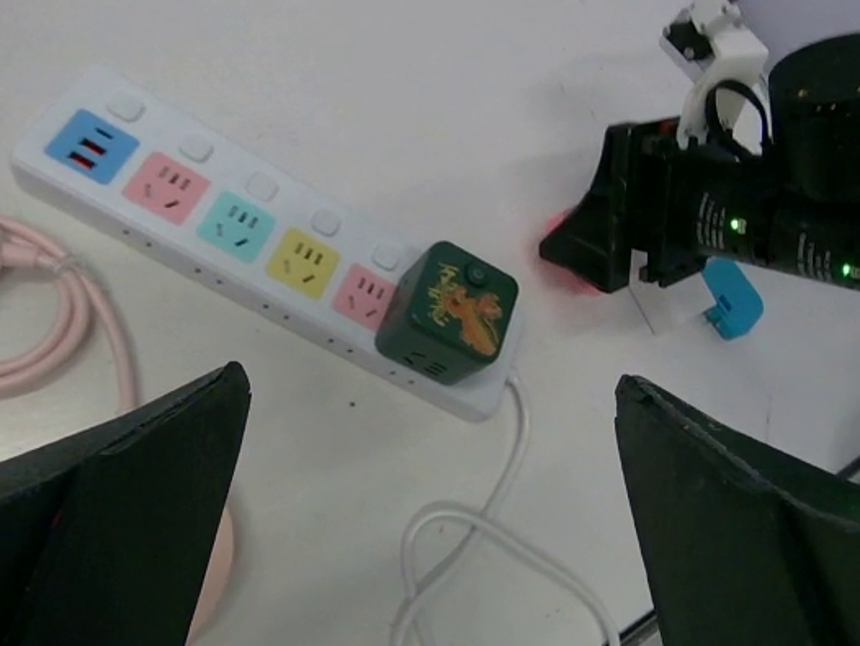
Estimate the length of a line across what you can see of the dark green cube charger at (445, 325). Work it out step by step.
Real size ≈ 7.1 cm
Opposite edges: (422, 372), (479, 258)
Size in the image = √((479 − 422)² + (372 − 258)²) = 127 px
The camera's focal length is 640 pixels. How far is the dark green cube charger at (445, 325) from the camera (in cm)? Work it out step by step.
Distance = focal length × real size / size in the image = 640 × 7.1 / 127 = 35.8 cm
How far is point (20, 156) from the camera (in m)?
0.320
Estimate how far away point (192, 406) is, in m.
0.120
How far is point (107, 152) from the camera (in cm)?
33.9
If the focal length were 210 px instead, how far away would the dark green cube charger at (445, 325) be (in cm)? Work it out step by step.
Distance = focal length × real size / size in the image = 210 × 7.1 / 127 = 11.7 cm
